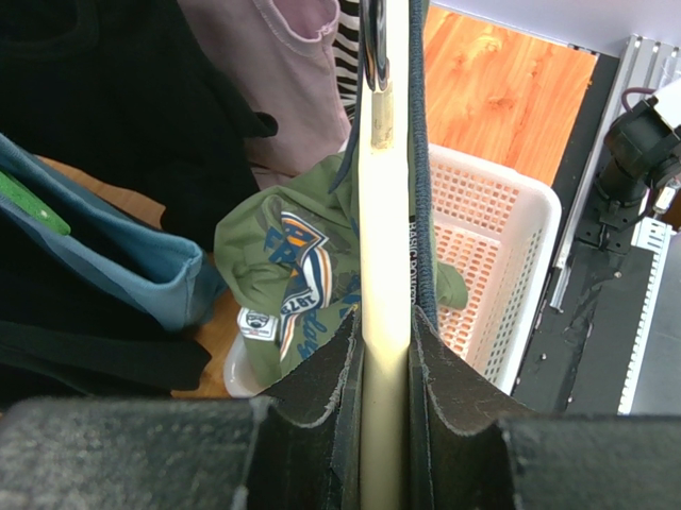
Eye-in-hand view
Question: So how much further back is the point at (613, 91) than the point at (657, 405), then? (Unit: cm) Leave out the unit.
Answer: 18.6

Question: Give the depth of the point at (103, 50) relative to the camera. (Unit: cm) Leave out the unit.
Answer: 33.8

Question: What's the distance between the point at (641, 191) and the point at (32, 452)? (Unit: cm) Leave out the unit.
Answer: 67.5

